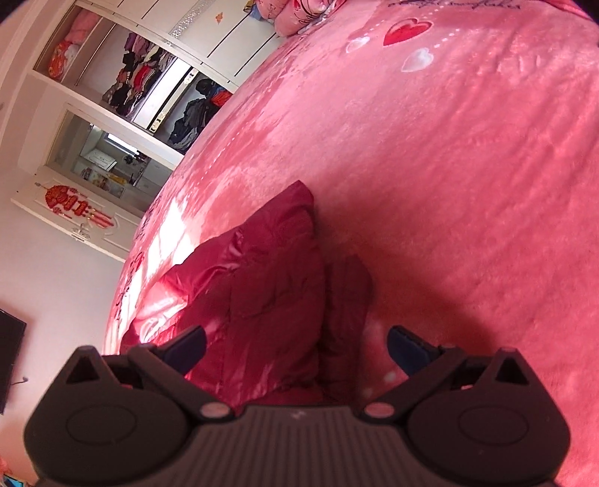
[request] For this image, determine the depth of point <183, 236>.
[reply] Point <183, 236> sits about 510 millimeters away.
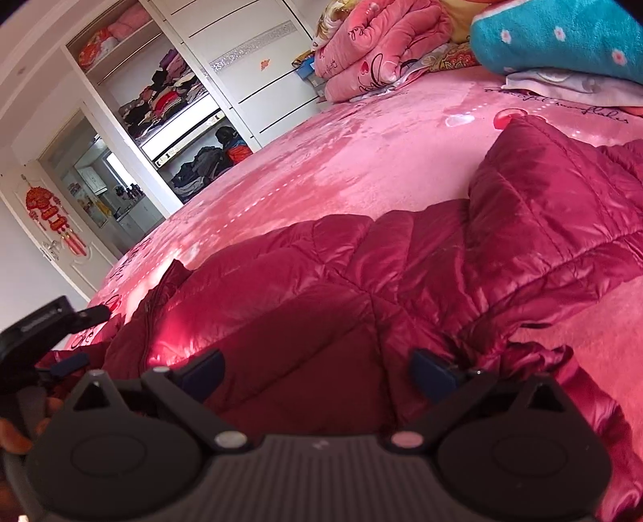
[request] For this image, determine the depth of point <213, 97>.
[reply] Point <213, 97> sits about 1788 millimeters away.
